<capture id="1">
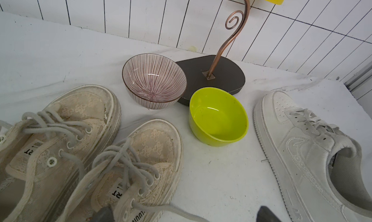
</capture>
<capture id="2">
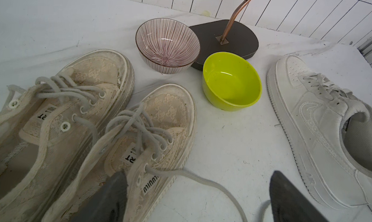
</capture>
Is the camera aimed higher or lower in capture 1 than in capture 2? higher
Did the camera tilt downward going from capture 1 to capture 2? yes
